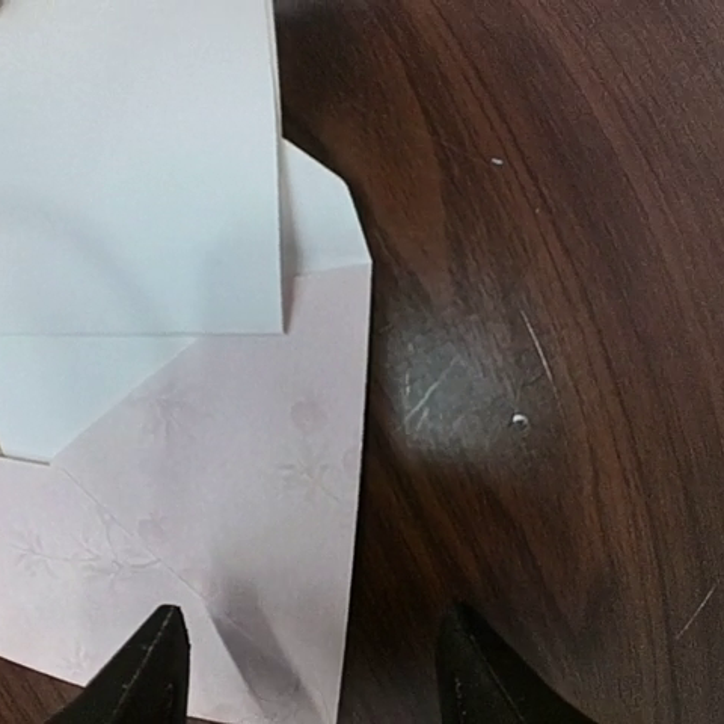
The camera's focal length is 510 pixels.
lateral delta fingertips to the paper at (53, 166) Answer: left: 5.6 centimeters
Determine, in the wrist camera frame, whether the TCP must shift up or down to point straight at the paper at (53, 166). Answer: up
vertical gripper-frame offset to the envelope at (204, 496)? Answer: up: 1.6 centimeters
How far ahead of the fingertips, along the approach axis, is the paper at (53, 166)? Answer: 4.3 centimeters
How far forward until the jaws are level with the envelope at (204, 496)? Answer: 2.4 centimeters
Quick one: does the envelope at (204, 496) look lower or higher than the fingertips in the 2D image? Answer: higher
